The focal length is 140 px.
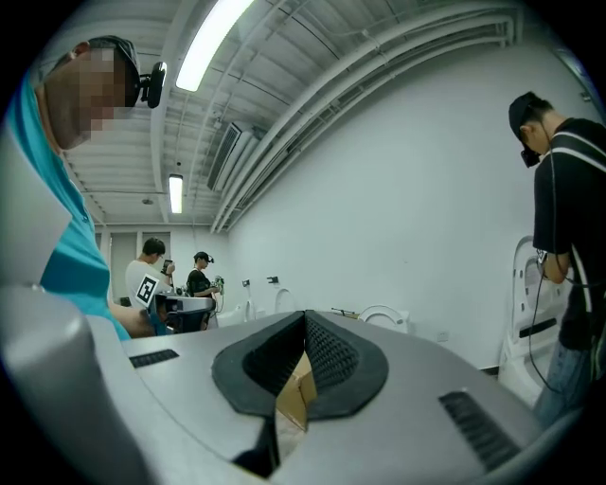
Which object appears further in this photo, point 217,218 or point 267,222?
point 217,218

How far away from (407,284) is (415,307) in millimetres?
188

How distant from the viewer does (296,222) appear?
175.2 centimetres

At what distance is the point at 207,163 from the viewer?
1.777m

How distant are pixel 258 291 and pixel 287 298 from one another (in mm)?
1226

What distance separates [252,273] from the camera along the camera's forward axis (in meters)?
2.658

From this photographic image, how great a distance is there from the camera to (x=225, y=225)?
3.512 meters

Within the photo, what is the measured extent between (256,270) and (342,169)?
2172 millimetres

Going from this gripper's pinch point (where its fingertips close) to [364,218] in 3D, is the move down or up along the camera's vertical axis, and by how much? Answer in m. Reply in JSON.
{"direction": "up", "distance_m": 0.251}

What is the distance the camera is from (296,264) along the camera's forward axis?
176.5 centimetres

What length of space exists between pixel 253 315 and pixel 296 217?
1663mm

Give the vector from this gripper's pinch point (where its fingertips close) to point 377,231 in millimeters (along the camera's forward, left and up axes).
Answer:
(986, -588, 133)

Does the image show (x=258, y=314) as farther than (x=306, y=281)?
Yes

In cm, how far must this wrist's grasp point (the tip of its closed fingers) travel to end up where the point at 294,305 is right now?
189.4

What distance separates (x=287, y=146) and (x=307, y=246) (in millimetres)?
1277

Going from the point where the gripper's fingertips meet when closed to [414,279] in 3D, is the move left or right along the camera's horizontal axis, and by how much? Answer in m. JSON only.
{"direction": "right", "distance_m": 0.801}

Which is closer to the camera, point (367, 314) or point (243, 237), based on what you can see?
point (367, 314)

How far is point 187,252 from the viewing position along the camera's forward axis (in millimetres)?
2917

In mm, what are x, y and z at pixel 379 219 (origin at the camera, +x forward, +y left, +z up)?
(1076, -592, 179)

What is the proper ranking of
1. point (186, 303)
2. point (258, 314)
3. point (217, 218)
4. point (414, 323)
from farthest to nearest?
point (217, 218) > point (258, 314) > point (414, 323) > point (186, 303)

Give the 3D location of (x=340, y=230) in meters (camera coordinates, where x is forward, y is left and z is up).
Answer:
(1.335, -0.327, 0.102)

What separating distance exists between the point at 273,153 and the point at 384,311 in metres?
1.931

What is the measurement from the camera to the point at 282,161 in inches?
72.13

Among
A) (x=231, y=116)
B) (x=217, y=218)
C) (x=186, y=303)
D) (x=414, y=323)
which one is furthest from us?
(x=217, y=218)

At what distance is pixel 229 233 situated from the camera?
139.72 inches

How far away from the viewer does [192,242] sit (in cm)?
306.3

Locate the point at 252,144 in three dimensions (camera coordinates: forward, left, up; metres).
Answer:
(1.439, 0.636, 1.147)
